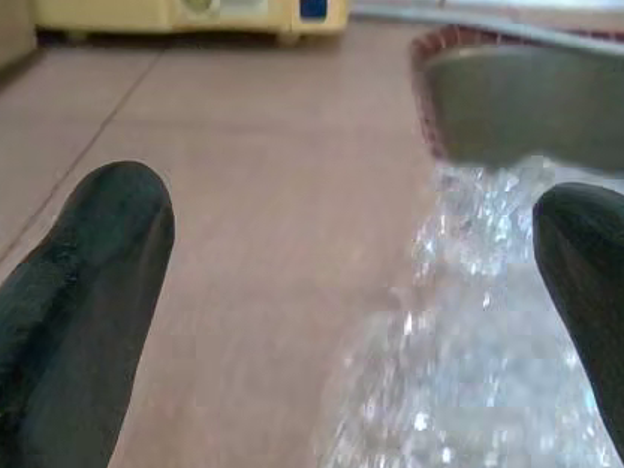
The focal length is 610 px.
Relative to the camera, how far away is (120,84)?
0.373 metres

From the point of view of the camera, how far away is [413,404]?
16.9cm

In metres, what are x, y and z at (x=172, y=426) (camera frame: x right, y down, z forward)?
(-0.042, 0.058, 0.186)

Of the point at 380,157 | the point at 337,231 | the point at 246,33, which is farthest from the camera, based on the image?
the point at 246,33

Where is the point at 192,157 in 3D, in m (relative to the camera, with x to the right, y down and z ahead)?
(-0.061, -0.039, 0.308)

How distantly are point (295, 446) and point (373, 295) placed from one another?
0.233 feet

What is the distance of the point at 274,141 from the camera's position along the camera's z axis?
32.5 centimetres

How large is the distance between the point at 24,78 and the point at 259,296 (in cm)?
24.8

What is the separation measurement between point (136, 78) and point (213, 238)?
17.4 centimetres

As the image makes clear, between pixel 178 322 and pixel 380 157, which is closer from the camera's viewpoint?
pixel 178 322

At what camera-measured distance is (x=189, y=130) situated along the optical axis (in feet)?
1.084

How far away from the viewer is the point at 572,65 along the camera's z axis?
48.1 centimetres

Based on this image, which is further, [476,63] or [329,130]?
[476,63]

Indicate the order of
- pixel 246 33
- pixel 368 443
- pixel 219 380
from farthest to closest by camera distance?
pixel 246 33
pixel 219 380
pixel 368 443

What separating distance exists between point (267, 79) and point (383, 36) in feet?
0.401

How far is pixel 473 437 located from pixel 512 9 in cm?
47.0

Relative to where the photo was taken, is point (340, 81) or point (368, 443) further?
point (340, 81)

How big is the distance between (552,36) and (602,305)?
45.4 cm

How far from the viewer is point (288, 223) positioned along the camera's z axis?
0.880 ft

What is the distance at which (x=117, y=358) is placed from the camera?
8.1 cm

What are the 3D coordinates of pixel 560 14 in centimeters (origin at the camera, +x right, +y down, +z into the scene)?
(22.3, -19.7, 52.6)

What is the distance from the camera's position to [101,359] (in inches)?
2.94

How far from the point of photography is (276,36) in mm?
433
